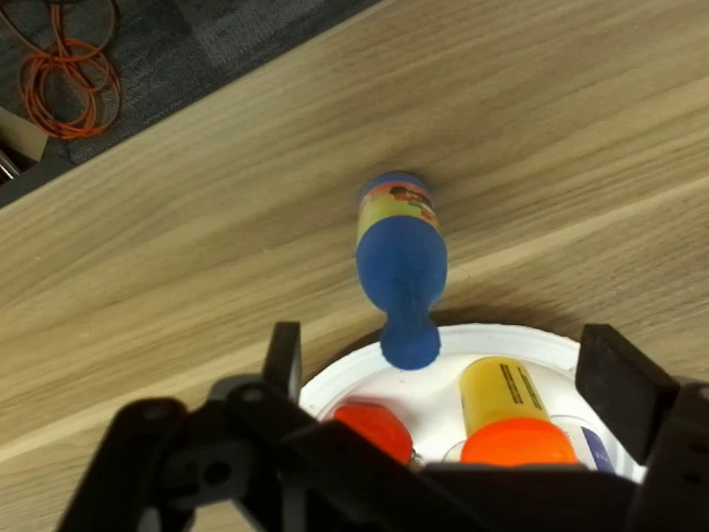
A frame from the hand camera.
- From the camera's viewpoint, is the bottle seen at (403,259) closer in than the spot at (100,227)? Answer yes or no.
- yes
- Work out how far the spot at (662,151) is from the bottle seen at (403,259).
- Estimated: 5.4in.
- Tell which is farther away: the spot at (662,151) or the spot at (1,72).
- The spot at (1,72) lies farther out.
- How far does the spot at (480,326) sit from the plate seen at (507,337)?
- About 0.5in apart.
